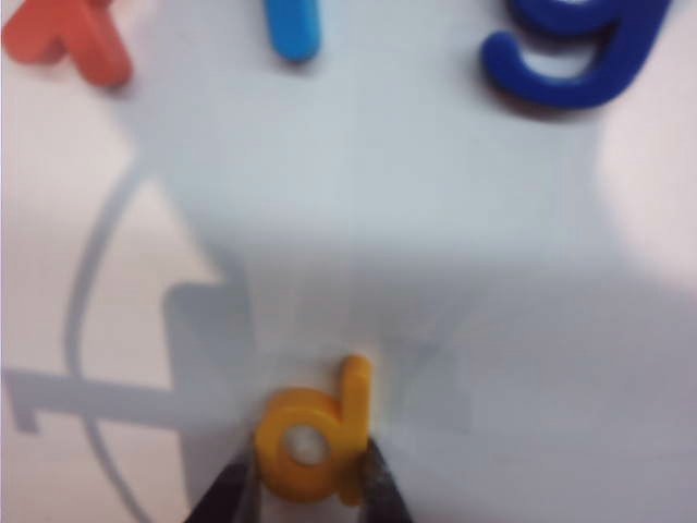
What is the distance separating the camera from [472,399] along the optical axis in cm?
9.3

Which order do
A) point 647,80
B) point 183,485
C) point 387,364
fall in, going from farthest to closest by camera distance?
1. point 183,485
2. point 387,364
3. point 647,80

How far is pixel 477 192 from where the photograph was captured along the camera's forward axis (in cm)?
8.0

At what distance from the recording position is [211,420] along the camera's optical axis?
0.348 ft

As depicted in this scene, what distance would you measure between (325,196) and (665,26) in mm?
55

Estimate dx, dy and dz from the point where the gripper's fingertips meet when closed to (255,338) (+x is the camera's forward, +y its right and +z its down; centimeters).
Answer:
(0.1, -1.1, -2.2)

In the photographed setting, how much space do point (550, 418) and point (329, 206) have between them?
5.6cm

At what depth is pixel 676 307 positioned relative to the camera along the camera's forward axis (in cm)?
8.1

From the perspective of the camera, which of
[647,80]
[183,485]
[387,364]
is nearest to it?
[647,80]

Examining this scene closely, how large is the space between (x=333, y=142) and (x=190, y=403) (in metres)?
0.06

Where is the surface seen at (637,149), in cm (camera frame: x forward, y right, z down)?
(7.4, 4.2, -1.6)

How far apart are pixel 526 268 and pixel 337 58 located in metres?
0.05

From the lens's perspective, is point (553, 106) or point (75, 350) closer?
point (553, 106)

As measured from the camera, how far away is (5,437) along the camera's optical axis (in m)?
0.12

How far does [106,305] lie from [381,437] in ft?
0.20

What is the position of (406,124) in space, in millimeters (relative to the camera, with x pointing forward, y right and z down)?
(78, 8, -21)

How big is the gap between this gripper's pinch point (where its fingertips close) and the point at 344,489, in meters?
0.01

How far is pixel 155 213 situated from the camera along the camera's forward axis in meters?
0.09

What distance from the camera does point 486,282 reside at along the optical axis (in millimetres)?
85

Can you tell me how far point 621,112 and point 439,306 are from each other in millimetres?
41

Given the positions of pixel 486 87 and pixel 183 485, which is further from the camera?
pixel 183 485

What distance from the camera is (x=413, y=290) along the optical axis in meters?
0.09

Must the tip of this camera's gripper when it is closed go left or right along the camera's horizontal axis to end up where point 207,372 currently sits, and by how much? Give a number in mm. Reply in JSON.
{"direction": "left", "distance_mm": 21}

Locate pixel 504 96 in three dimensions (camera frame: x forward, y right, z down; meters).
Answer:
(0.074, 0.022, -0.024)

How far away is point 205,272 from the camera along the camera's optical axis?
94 mm

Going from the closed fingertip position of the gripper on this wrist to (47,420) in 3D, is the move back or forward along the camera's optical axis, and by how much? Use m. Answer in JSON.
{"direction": "forward", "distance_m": 0.019}
